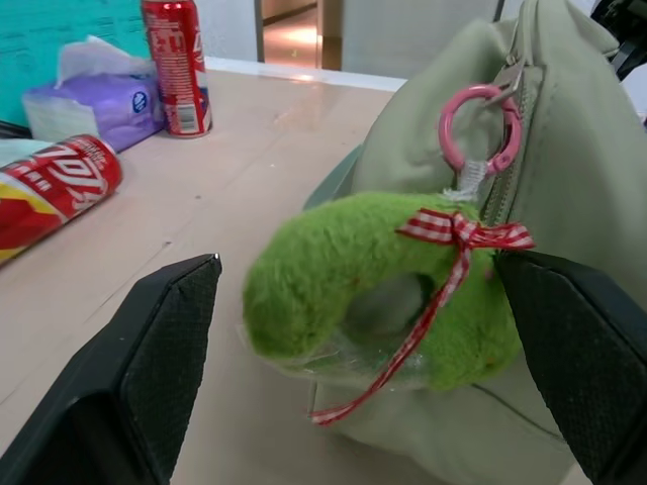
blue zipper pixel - Blue zipper not found.
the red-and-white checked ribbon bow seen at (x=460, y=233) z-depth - 9.0 cm.
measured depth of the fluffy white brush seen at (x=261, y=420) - Fluffy white brush not found.
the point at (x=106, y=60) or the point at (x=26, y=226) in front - The point at (x=26, y=226).
